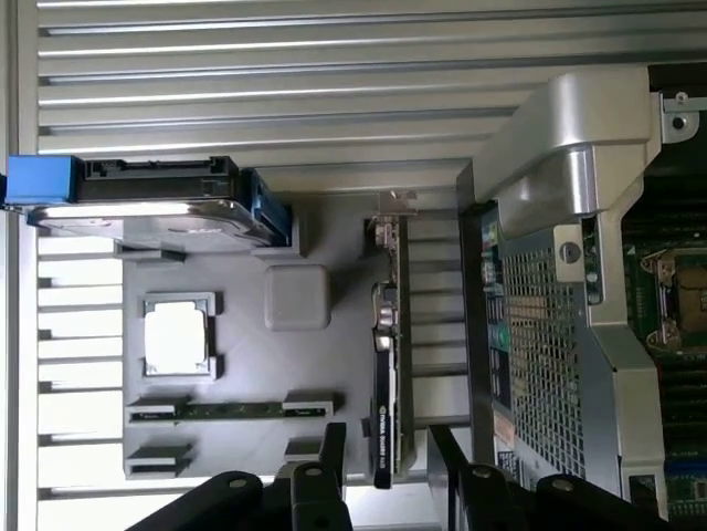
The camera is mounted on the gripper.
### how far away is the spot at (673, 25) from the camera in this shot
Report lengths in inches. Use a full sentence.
The photo places the spot at (673, 25) at a depth of 13.7in.

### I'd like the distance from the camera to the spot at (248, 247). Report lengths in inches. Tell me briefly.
Measured from the camera, the spot at (248, 247) is 11.7in away.

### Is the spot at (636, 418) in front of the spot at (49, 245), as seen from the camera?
yep

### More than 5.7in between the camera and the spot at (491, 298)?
yep

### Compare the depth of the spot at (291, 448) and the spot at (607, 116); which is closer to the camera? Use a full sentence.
Looking at the spot at (291, 448) and the spot at (607, 116), what sits nearer the lens is the spot at (607, 116).

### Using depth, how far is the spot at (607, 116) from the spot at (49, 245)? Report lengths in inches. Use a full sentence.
The spot at (607, 116) and the spot at (49, 245) sit about 15.1in from each other.

